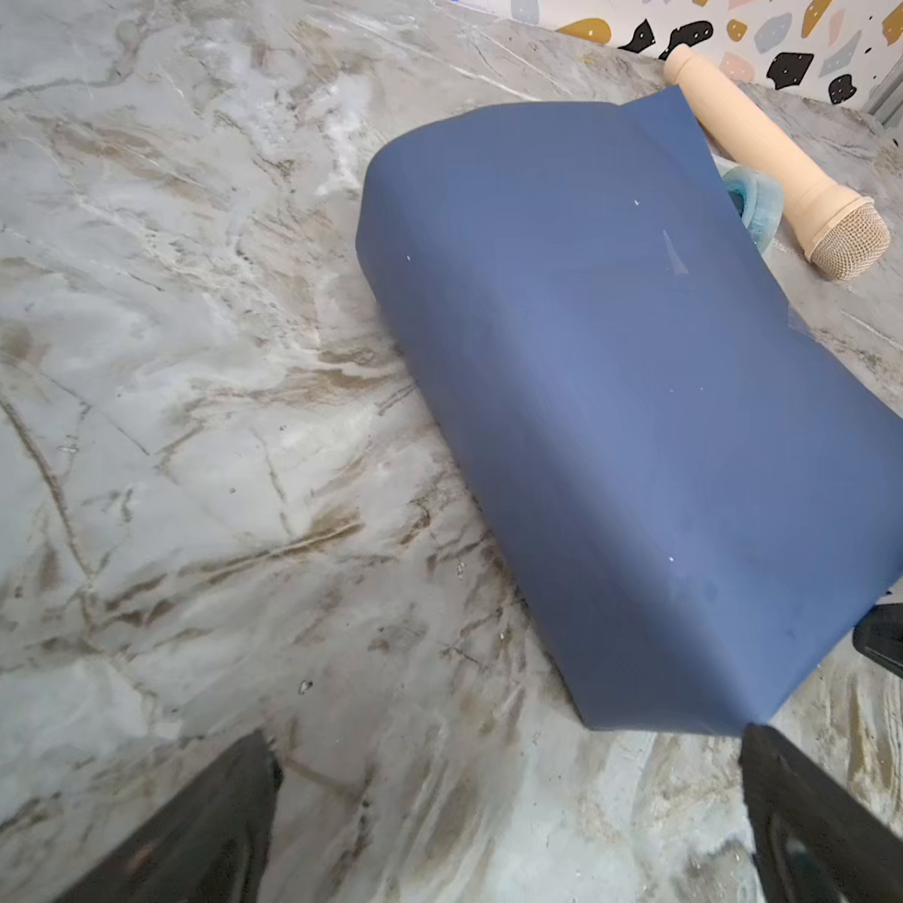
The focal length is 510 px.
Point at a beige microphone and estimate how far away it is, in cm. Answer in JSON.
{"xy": [843, 236], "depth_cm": 35.8}
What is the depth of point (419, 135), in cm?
17.6
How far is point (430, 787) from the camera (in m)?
0.160
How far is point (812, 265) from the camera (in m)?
0.391
